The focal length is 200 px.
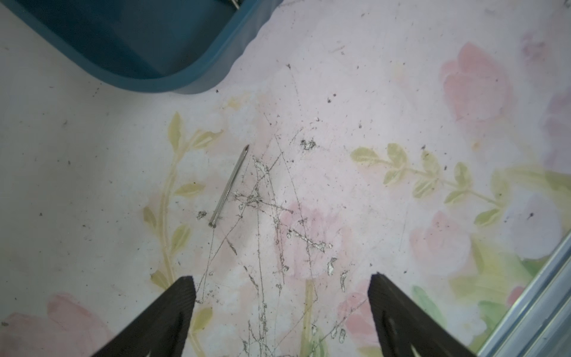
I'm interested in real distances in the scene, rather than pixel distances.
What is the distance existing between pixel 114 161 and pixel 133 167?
0.016 metres

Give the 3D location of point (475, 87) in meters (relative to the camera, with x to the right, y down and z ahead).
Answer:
(0.170, -0.071, 0.176)

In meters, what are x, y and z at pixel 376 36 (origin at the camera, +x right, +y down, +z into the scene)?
(0.079, -0.107, 0.166)

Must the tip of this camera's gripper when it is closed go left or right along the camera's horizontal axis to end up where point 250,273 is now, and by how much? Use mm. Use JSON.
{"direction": "left", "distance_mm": 29}

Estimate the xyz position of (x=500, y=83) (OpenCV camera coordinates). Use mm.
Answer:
(193, -75, 176)

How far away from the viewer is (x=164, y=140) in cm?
16.9

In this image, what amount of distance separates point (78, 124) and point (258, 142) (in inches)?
5.81

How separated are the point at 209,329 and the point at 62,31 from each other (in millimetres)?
234

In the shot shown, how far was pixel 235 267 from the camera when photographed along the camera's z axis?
18.8cm

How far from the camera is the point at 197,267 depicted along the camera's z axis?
0.186 metres

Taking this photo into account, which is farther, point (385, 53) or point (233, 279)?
point (233, 279)

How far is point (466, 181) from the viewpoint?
18.7cm

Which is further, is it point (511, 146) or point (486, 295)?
point (486, 295)

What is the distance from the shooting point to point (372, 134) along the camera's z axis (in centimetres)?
17.7

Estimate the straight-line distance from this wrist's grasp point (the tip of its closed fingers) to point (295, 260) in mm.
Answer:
99

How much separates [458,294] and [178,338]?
0.258 meters

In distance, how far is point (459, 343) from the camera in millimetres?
59

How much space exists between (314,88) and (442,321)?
255 mm

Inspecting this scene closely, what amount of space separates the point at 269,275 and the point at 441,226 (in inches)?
6.74

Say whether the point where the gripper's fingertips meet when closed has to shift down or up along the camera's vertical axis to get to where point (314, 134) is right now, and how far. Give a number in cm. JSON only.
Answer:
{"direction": "up", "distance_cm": 8.3}

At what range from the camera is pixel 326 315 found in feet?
0.654

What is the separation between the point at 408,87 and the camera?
6.80 inches

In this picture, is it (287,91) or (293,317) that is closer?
(287,91)

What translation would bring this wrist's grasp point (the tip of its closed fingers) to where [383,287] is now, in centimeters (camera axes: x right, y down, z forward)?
(4.4, -0.4, -0.9)

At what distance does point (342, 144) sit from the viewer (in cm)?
17.7
